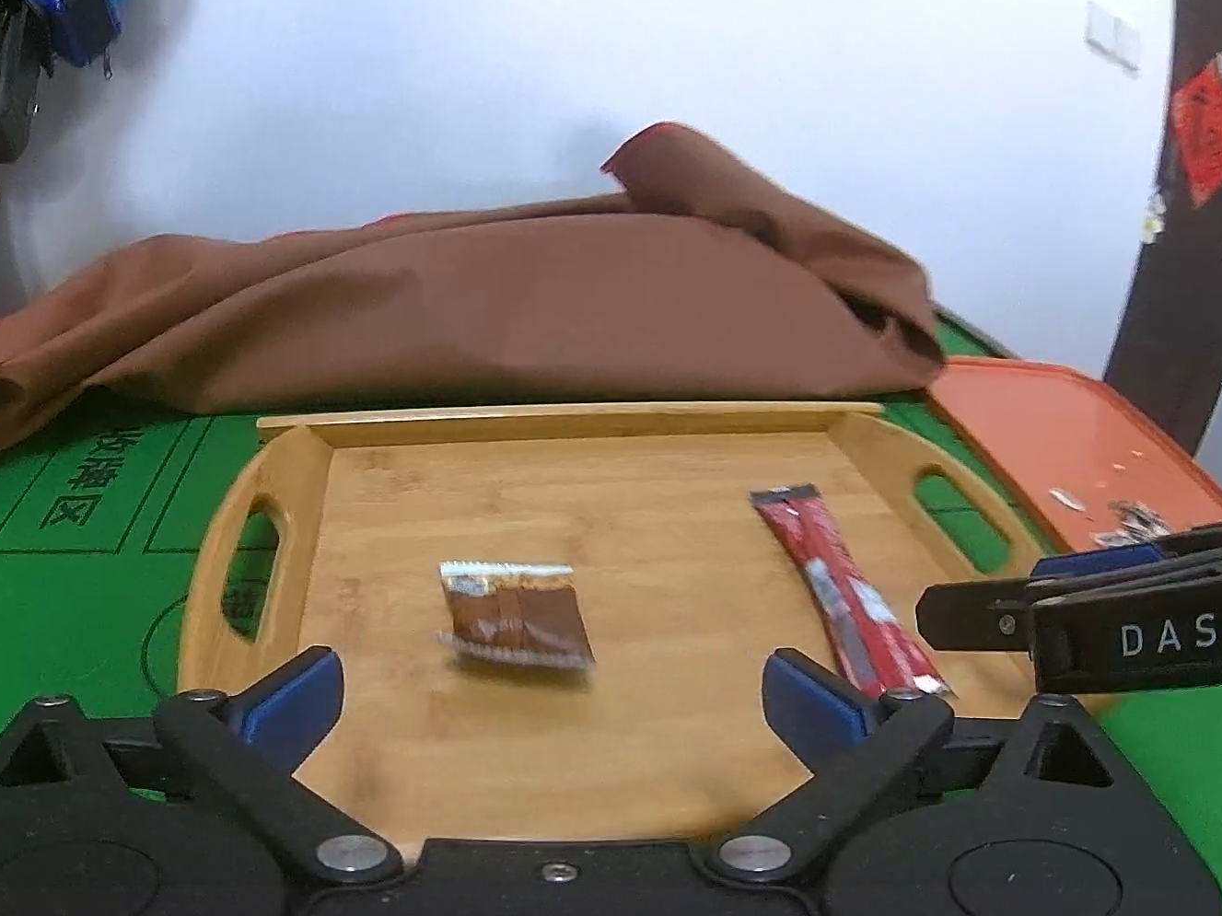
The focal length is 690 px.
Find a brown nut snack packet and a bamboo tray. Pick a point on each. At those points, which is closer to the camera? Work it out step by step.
Brown nut snack packet: at (513, 611), depth ≈ 24.8 cm
Bamboo tray: at (656, 744), depth ≈ 22.2 cm
Comparison: 22.2 < 24.8
Closer: bamboo tray
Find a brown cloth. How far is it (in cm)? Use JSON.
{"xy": [692, 283], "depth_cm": 49.7}
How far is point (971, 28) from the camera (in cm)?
76.6
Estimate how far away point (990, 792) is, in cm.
6.1
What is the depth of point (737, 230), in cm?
60.4
